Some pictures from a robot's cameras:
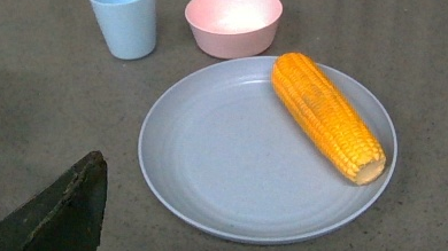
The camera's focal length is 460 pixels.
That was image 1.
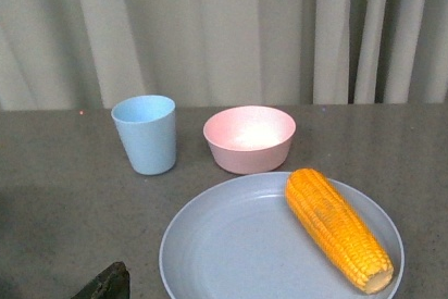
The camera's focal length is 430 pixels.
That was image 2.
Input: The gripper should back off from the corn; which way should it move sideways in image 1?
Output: left
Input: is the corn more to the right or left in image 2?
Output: right
